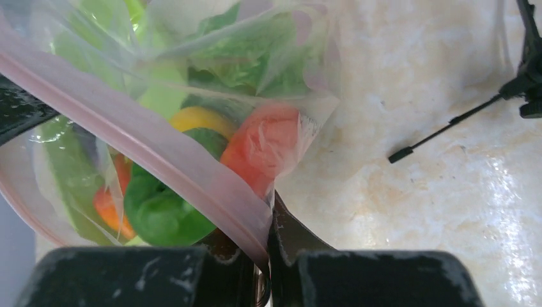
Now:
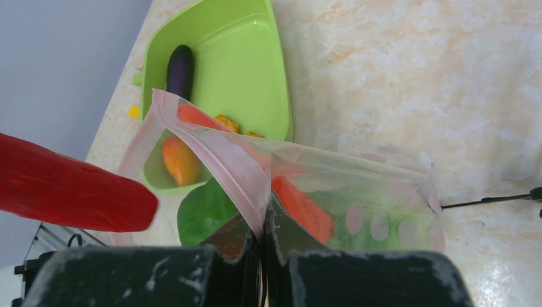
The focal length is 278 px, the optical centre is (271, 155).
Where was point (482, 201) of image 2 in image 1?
[453, 123]
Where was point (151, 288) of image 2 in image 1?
on the gripper
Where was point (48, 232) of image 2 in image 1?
out of view
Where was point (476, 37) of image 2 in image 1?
out of view
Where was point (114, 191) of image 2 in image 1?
moved
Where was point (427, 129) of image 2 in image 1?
[362, 65]
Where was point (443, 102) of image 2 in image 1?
[367, 27]
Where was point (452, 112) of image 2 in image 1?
[381, 35]
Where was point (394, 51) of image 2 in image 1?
out of view
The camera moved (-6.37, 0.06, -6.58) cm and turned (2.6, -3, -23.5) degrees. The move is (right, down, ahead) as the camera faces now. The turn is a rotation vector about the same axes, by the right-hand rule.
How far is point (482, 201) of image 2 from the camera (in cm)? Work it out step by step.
Same point in image 1: (453, 123)
Lens distortion: small
Corrected for the turn = (453, 123) rotated by (-2.6, 3, 23.5) degrees = (470, 215)
Parallax in y = 215 − 201 = 14 px
Pixels from centre = 215 − 155 = 60 px
Depth = (focal length × move down − pixels from centre × move ahead) / parallax = (278 × 0.06 − 60 × (-6.58)) / 14 = (16.68 − (-394.8)) / 14 = 411.48 / 14 = 29.4 cm
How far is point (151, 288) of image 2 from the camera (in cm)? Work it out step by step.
Same point in image 1: it moves with the camera, so can't triangulate
Depth ≈ 3.0 cm
